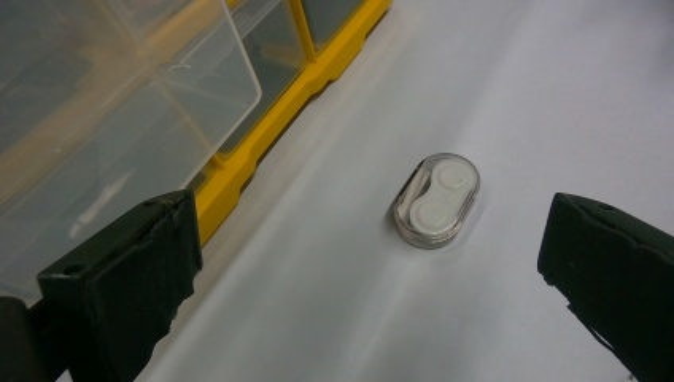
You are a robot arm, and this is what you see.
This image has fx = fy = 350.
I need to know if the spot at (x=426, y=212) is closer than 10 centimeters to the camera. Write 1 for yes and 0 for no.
0
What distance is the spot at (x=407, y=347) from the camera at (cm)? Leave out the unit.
18.4
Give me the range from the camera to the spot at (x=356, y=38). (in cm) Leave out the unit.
31.8
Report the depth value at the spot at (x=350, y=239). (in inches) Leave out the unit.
8.9
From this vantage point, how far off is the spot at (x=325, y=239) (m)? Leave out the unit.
0.229
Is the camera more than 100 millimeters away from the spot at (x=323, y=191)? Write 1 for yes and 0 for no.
1
